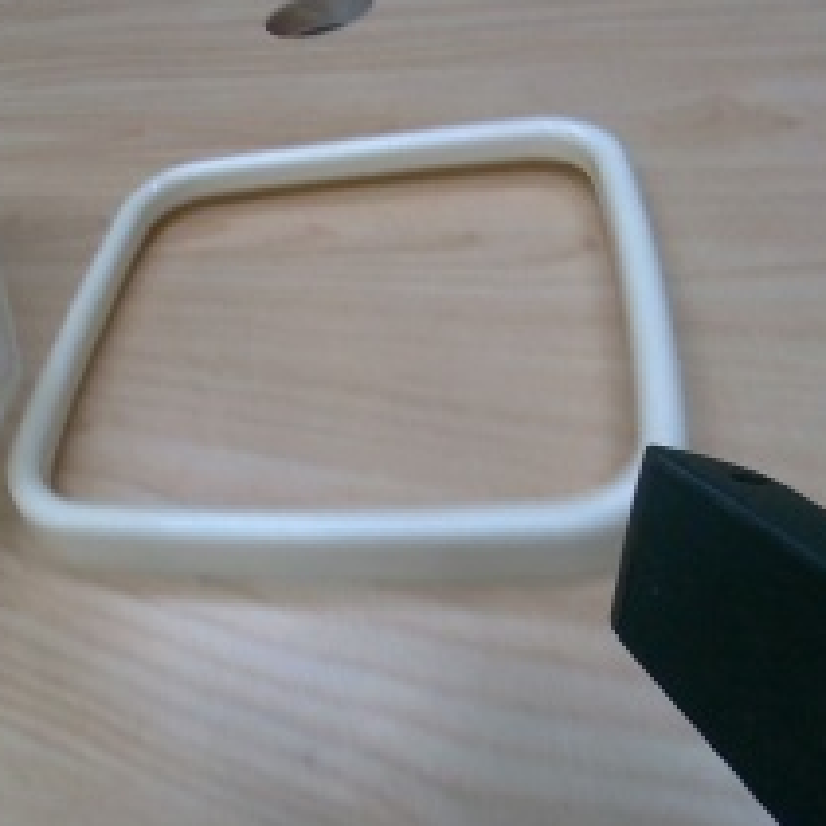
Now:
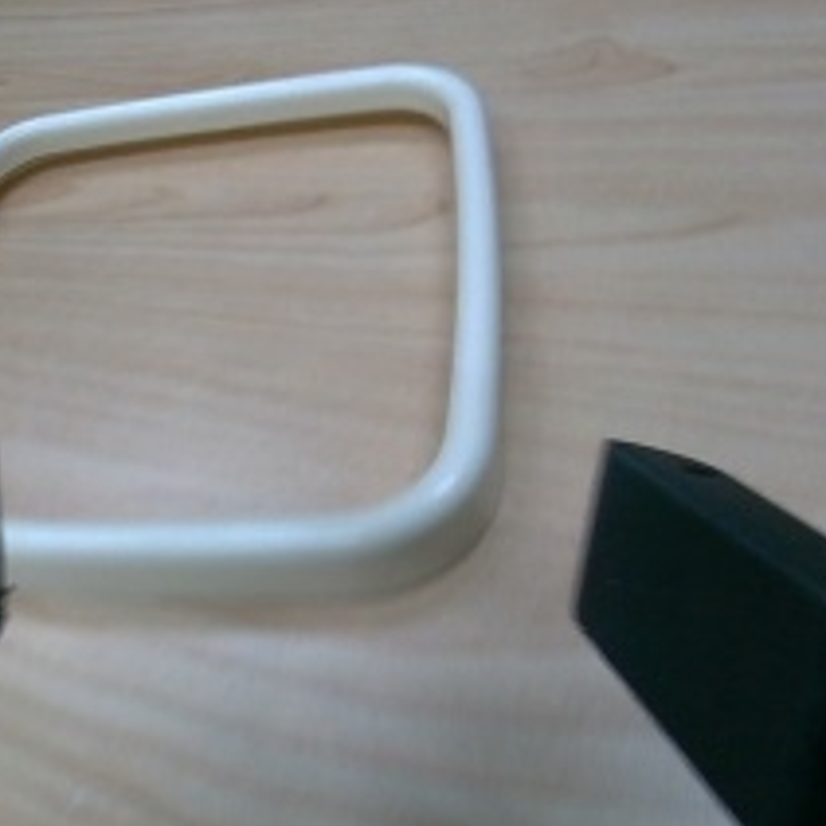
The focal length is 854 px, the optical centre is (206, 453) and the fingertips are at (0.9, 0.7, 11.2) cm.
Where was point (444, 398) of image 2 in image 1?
[627, 409]
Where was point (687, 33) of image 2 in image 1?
[805, 93]
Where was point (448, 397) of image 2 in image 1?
[633, 408]
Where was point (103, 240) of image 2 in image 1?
[264, 272]
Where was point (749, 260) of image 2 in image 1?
out of view
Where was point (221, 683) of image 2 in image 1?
[444, 656]
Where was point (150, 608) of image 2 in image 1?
[363, 588]
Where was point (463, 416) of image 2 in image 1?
[653, 425]
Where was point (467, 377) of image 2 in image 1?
[650, 391]
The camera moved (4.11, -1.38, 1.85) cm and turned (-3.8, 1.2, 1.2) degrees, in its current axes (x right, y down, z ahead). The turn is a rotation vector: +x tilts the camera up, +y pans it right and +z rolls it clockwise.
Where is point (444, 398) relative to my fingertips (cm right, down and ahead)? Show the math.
In image 1: (627, 409)
Lens distortion: small
With the camera's turn undone = (627, 409) rotated by (3.8, -1.2, -1.2) degrees = (606, 344)
Disparity in x = 606 - 444 = 162 px
Pixels from centre = 606 - 206 = 400 px
Depth = (focal length * move right - pixels from centre * move ahead) / disparity = (854 * 4.11 - 400 * 1.85) / 162 = (3509.94 - 740) / 162 = 2769.94 / 162 = 17.1 cm
Right of the camera = (x - centre x) * depth / focal length = (444 - 206) * 17.1 / 854 = 4.8 cm
Down from the camera = (y - centre y) * depth / focal length = (398 - 453) * 17.1 / 854 = -1.1 cm
Offset = (right, down, depth) - fingertips = (4.8, -1.1, 17.1) - (0.9, 0.7, 11.2) = (3.9, -1.8, 5.9) cm
Would closing now pinch that exact spot? no
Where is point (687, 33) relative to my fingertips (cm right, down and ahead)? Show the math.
In image 1: (805, 93)
Lens distortion: small
With the camera's turn undone = (805, 93) rotated by (3.8, -1.2, -1.2) degrees = (788, 17)
Disparity in x = 788 - 687 = 101 px
Pixels from centre = 788 - 206 = 582 px
Depth = (focal length * move right - pixels from centre * move ahead) / disparity = (854 * 4.11 - 582 * 1.85) / 101 = (3509.94 - 1076.7) / 101 = 2433.24 / 101 = 24.1 cm
Right of the camera: about 13.7 cm
Down from the camera: about -12.0 cm
Offset = (right, down, depth) - fingertips = (13.7, -12.0, 24.1) - (0.9, 0.7, 11.2) = (12.8, -12.7, 12.9) cm
Would closing now pinch that exact spot? no
